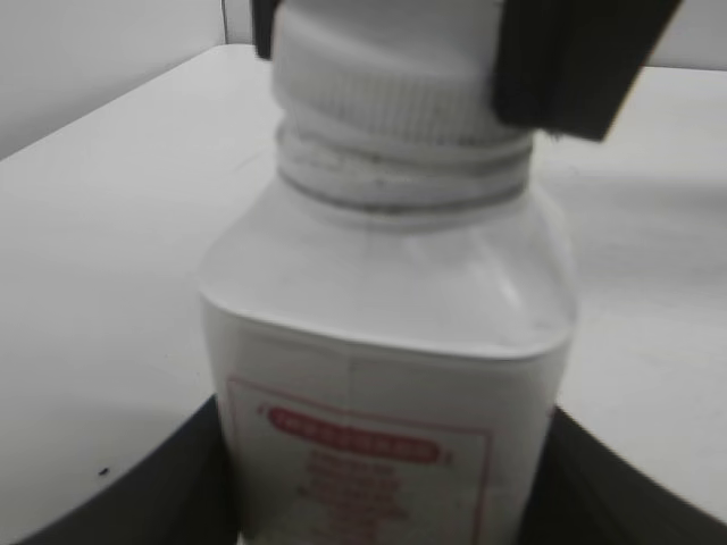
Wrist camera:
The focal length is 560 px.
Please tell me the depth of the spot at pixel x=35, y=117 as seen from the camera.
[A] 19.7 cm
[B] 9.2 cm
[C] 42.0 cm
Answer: [C] 42.0 cm
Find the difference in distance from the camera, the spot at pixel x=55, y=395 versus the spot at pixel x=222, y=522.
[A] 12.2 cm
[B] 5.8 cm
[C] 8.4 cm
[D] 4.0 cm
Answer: [A] 12.2 cm
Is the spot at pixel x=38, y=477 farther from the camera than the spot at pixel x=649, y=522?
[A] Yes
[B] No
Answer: [A] Yes
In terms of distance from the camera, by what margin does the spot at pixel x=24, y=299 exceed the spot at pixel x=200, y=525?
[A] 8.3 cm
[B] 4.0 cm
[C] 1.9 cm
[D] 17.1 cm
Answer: [D] 17.1 cm
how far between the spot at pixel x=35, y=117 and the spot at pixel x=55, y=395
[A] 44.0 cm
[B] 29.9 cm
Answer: [B] 29.9 cm
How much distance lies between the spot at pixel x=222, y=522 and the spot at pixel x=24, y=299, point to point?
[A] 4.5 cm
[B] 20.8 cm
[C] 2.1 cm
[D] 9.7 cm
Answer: [B] 20.8 cm
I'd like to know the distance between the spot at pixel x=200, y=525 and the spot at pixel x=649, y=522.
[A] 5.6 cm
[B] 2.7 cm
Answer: [A] 5.6 cm
